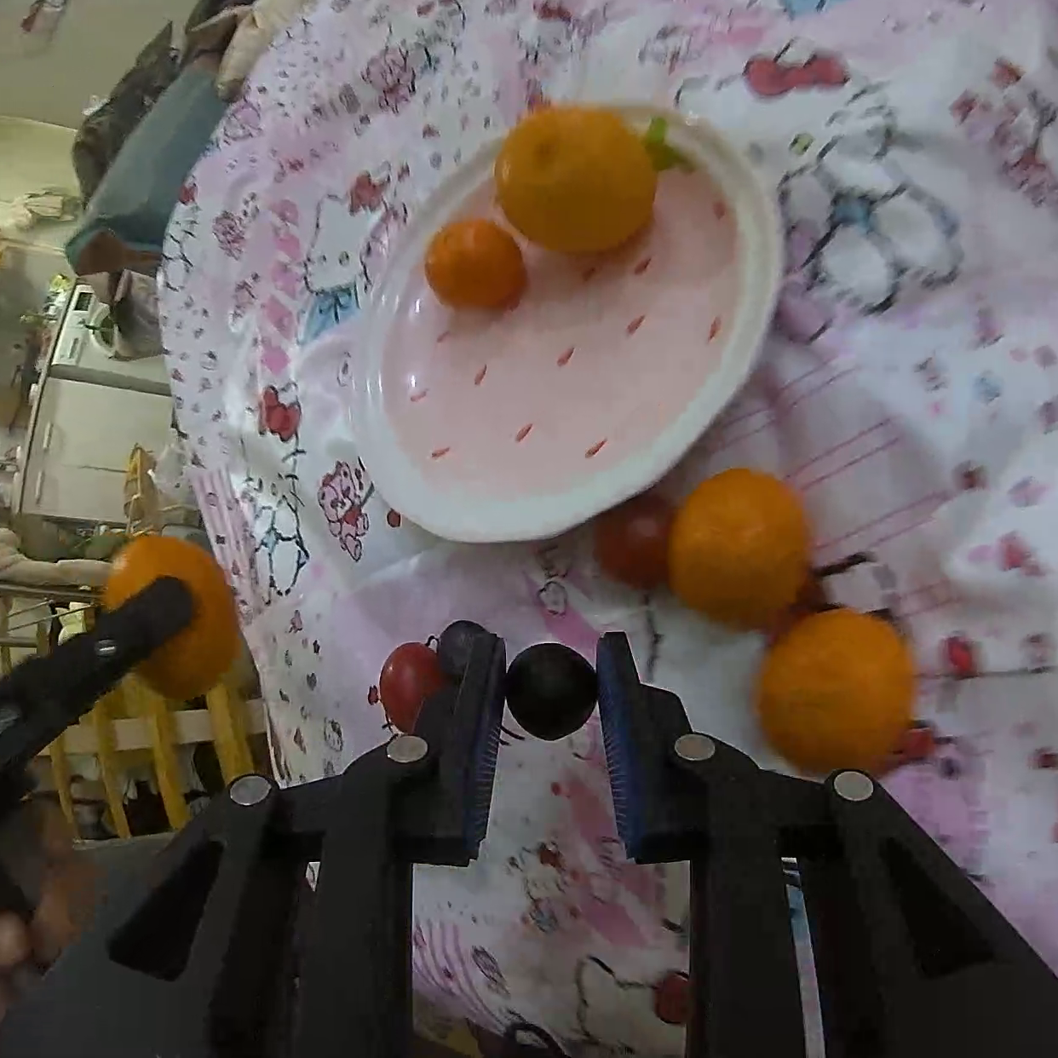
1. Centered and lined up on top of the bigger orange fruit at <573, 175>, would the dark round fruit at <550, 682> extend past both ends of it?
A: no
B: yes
A
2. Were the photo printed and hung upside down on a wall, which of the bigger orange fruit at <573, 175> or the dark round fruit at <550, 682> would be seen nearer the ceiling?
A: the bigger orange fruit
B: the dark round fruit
B
